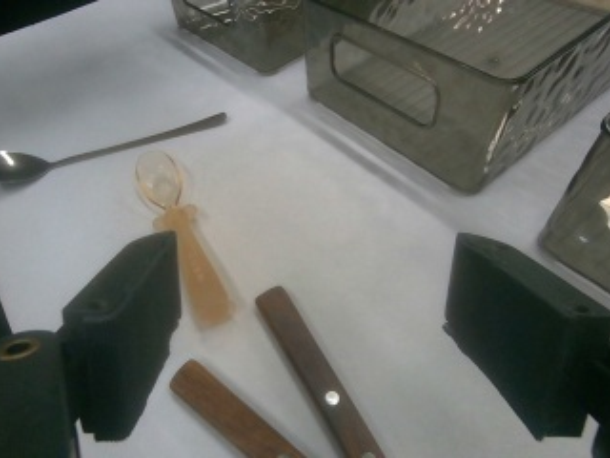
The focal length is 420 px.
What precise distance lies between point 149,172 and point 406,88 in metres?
0.175

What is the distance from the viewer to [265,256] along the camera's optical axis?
232 millimetres

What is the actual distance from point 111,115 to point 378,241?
0.238 meters

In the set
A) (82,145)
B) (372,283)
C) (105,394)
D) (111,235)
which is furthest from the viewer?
(82,145)

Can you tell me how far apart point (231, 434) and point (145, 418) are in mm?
44

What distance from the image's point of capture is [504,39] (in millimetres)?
353

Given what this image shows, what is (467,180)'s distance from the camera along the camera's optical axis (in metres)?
0.243

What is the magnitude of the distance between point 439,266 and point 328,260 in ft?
0.189

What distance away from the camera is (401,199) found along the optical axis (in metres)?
0.253

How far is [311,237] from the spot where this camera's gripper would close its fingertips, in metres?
0.126

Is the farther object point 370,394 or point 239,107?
point 239,107

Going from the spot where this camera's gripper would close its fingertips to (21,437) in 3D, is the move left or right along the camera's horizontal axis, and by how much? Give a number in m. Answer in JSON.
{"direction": "left", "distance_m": 0.033}

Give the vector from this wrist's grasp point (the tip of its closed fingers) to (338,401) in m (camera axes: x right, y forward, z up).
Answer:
(0.013, 0.061, -0.065)

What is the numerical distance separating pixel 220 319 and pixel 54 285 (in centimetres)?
10.3

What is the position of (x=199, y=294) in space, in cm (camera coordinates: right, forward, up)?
(-5.2, 20.1, -3.2)

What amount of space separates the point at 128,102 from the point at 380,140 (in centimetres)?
20.8

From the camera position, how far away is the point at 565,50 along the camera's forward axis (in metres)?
0.207

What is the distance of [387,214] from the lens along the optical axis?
246mm

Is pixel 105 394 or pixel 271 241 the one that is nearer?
pixel 105 394

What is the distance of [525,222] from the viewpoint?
0.237 metres

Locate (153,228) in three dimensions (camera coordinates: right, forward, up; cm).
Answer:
(-9.3, 24.9, 0.1)

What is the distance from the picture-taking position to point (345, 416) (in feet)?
0.558

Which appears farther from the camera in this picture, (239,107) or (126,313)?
(239,107)

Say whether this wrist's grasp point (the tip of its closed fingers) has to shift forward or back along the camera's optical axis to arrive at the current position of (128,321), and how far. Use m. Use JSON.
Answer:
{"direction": "back", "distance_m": 0.045}

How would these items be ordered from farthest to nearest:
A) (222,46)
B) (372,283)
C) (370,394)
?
(222,46) → (372,283) → (370,394)

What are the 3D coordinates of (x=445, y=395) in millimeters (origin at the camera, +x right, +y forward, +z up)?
(60, 182, -72)

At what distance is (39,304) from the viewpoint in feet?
0.718
